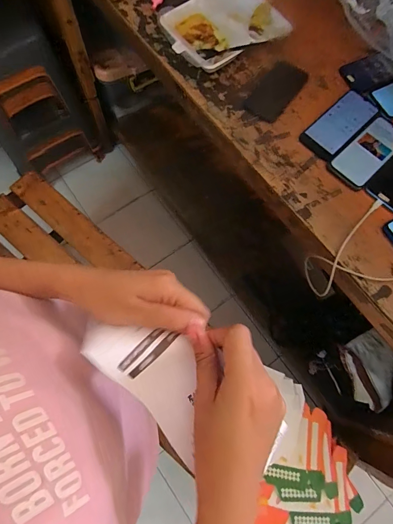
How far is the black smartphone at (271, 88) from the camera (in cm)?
67.0
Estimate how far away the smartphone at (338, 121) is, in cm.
64.5
